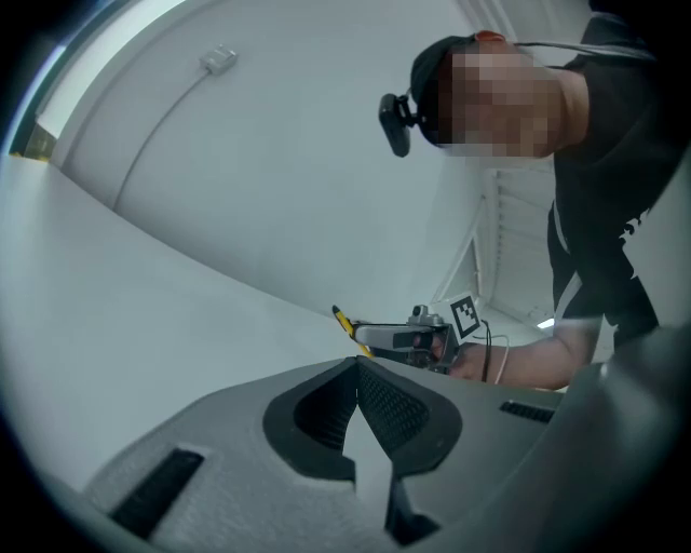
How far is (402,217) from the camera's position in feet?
2.646

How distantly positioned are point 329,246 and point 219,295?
43.3 cm

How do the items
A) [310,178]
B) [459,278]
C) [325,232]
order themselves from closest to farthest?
1. [310,178]
2. [325,232]
3. [459,278]

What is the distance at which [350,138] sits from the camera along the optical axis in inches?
19.92

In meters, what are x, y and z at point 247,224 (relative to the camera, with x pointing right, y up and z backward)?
(-0.313, 0.161, -0.449)

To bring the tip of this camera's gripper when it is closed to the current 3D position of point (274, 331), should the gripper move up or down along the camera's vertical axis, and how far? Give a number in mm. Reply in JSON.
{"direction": "down", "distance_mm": 64}

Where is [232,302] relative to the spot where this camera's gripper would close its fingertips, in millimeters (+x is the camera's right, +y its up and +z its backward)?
(-247, -3, -184)

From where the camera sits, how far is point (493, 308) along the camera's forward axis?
393.8 centimetres

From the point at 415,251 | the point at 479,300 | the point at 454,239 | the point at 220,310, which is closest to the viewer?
the point at 220,310

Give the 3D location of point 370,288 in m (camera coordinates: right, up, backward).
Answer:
(0.124, -0.073, -0.875)

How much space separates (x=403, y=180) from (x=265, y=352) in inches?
34.30

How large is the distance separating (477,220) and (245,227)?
2080mm

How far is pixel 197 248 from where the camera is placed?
0.385 meters

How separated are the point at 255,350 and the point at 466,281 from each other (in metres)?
3.332

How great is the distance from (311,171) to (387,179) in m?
0.357

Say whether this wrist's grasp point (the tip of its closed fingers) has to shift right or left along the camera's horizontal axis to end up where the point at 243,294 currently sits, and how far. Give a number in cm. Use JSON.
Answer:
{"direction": "left", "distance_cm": 25.7}

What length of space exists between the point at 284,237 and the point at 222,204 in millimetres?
220

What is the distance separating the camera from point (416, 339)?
19.8 cm

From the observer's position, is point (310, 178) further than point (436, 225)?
No

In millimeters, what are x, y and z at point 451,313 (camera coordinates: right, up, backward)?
(147, -54, -205)

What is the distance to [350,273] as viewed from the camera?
751 mm

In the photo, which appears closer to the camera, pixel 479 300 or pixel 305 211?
pixel 305 211

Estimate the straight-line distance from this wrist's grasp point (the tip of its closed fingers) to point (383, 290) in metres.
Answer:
0.864

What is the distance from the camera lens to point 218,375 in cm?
16.0

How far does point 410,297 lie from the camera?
3.904 ft

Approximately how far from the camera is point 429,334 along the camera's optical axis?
0.203 meters
